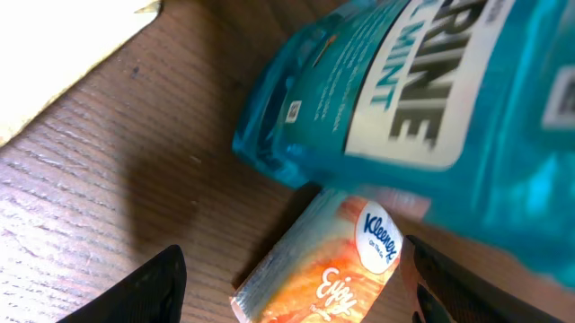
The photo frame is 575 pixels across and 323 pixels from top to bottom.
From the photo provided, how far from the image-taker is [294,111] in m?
0.096

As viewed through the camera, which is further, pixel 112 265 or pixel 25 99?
pixel 112 265

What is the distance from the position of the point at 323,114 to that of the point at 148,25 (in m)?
0.075

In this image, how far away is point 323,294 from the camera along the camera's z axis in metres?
0.121

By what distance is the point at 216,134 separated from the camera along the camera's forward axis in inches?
4.81

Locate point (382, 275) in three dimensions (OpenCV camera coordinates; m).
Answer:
(0.046, 0.054, 0.136)

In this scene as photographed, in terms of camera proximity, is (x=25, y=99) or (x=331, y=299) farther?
(x=331, y=299)

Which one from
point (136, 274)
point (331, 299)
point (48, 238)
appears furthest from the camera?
point (331, 299)

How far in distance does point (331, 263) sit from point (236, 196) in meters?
0.049

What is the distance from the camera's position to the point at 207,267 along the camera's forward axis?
12.7 centimetres

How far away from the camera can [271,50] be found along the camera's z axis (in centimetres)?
12.8

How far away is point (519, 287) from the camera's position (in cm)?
25.2

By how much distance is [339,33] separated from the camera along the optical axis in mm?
93

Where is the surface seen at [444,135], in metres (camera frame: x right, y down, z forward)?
(0.031, -0.005, 0.056)

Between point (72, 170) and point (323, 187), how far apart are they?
104 mm

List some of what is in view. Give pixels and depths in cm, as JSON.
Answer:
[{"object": "soft orange tissue pack", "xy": [332, 261], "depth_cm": 11.9}, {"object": "mouthwash bottle", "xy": [404, 100], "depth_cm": 6.3}]

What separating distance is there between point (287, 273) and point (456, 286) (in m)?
0.069

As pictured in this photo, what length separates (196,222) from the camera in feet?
0.403
